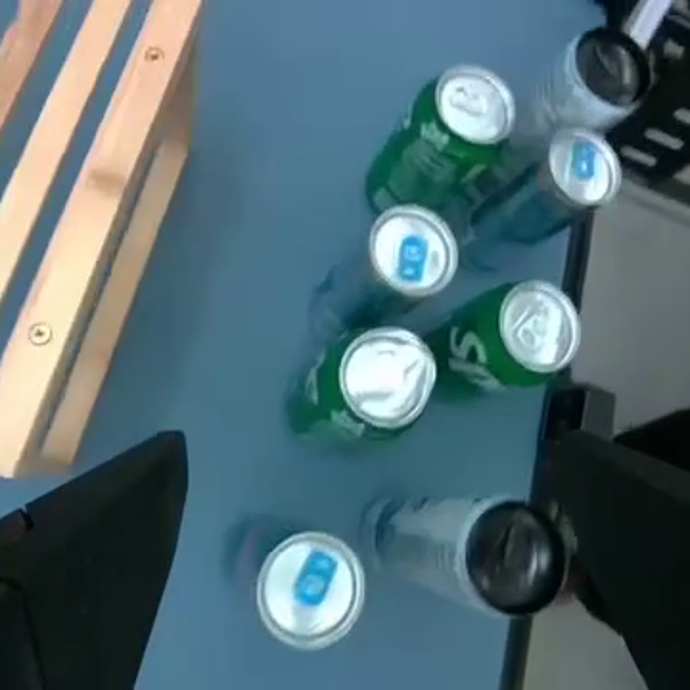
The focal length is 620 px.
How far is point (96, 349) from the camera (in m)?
0.41
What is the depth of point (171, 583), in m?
0.40
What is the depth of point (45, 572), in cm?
6.2
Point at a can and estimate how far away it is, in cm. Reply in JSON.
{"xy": [449, 140], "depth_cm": 39.1}
